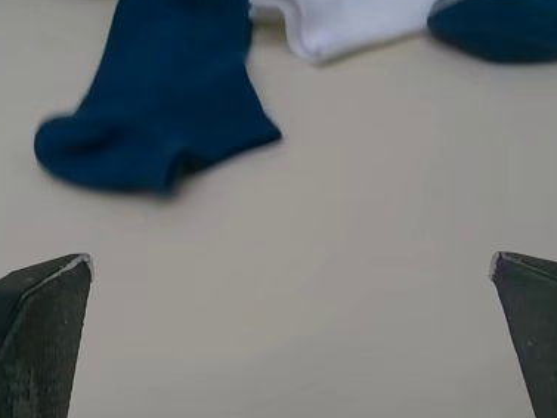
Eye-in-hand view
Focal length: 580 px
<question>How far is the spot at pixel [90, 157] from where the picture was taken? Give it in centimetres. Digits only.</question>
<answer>23.7</answer>
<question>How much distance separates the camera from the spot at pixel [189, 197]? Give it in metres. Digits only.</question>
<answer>0.223</answer>
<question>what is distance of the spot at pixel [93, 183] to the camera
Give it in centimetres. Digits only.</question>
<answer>22.7</answer>
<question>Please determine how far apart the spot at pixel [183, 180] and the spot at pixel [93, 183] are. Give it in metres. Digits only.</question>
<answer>0.035</answer>
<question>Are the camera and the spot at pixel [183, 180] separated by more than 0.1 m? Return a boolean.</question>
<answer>true</answer>
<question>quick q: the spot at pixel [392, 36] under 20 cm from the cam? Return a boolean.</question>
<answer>false</answer>
